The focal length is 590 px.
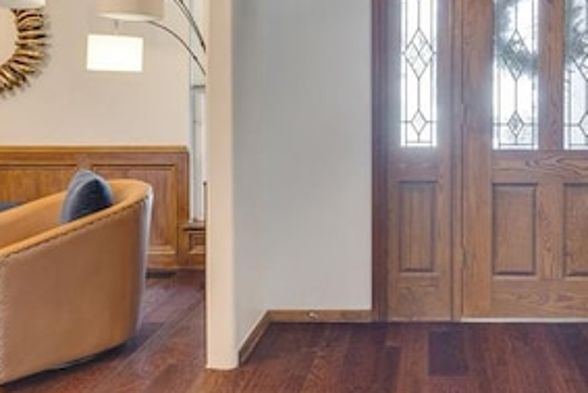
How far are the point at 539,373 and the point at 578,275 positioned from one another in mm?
721

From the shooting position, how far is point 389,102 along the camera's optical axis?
3115 mm

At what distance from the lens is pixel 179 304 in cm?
390

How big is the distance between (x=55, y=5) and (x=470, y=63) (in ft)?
10.2

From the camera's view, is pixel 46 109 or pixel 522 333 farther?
pixel 46 109

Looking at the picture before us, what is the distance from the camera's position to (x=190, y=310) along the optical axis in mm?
3787

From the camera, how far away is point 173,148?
4.46 meters

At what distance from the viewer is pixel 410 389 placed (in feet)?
8.47

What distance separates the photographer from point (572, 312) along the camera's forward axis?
308 cm

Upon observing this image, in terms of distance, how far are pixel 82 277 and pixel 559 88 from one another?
98.4 inches

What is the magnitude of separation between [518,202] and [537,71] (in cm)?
72

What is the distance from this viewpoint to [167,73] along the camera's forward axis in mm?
4421

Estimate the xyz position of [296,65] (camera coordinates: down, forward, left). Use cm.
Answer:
(-70, 317, -2)

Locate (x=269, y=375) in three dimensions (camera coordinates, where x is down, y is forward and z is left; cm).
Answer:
(77, 286, 7)

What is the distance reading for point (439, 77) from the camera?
3044 mm

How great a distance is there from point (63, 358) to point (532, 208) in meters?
2.34

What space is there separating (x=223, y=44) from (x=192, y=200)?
1.89 meters

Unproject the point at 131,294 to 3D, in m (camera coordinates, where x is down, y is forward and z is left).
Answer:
(0.44, 3.24, 0.74)

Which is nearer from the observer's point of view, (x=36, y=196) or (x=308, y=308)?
(x=308, y=308)

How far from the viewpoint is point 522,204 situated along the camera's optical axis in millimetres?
3066
